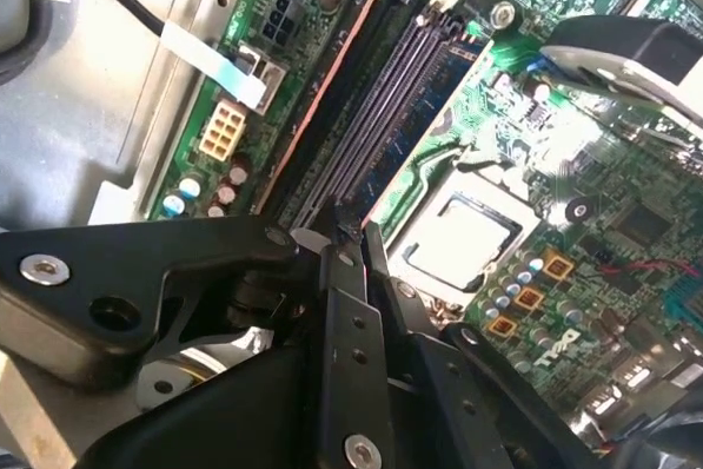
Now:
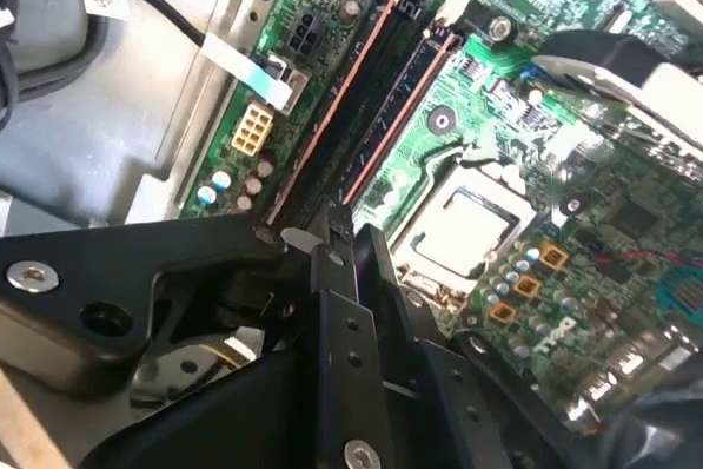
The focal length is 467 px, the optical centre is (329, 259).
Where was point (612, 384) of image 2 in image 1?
[617, 398]
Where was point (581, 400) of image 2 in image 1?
[583, 414]
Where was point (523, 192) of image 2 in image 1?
[526, 198]
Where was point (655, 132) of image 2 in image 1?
[692, 136]
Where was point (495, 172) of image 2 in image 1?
[495, 176]
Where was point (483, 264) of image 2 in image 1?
[482, 276]
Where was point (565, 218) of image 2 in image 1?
[571, 224]
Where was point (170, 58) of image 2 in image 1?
[126, 51]
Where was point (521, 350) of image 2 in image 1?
[521, 365]
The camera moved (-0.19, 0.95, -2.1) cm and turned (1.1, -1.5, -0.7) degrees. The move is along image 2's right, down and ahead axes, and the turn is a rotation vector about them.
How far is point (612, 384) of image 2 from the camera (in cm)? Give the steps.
Same point in image 1: (617, 398)
Lens distortion: small
With the camera's turn undone = (617, 398) rotated by (-1.1, 1.5, 0.7) degrees = (634, 414)
Disparity in y = 414 - 384 = 30 px
Pixels from centre = 414 - 259 = 155 px
Depth = (focal length · move down - pixels from centre · move ahead) / disparity = (467 · 0.95 - 155 · (-2.1)) / 30 = (443.65 - (-325.5)) / 30 = 769.15 / 30 = 25.6 cm
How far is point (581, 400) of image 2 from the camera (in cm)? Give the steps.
Same point in image 1: (583, 414)
Lens distortion: small
With the camera's turn undone = (583, 414) rotated by (-1.1, 1.5, 0.7) degrees = (599, 430)
Disparity in y = 430 - 400 = 30 px
Pixels from centre = 430 - 259 = 171 px
Depth = (focal length · move down - pixels from centre · move ahead) / disparity = (467 · 0.95 - 171 · (-2.1)) / 30 = (443.65 - (-359.1)) / 30 = 802.75 / 30 = 26.8 cm
